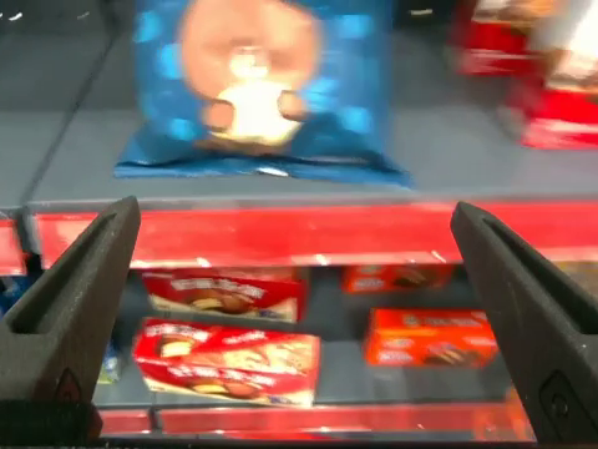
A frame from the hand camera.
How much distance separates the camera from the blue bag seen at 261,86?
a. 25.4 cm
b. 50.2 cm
a
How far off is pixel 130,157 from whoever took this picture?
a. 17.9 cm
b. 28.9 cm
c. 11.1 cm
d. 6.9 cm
b
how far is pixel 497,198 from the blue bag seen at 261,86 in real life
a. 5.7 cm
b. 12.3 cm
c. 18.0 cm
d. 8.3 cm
c
